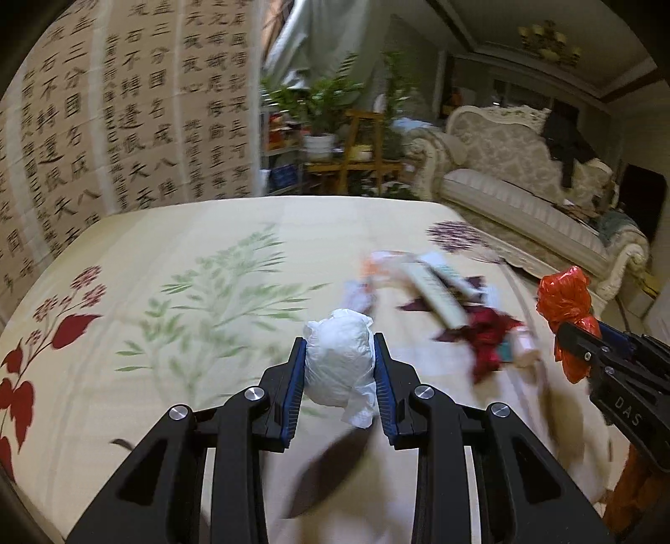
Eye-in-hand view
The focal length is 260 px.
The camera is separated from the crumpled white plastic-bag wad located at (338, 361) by 0.107 m.
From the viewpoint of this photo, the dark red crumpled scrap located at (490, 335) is 0.186 m away.
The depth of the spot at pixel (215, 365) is 0.171 m.
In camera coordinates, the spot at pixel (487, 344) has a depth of 0.176 m.
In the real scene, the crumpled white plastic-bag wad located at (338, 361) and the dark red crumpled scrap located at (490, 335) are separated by 0.151 m, point to point.
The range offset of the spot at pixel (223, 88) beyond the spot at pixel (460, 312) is 0.456 m.
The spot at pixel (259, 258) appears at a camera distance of 0.283 m.
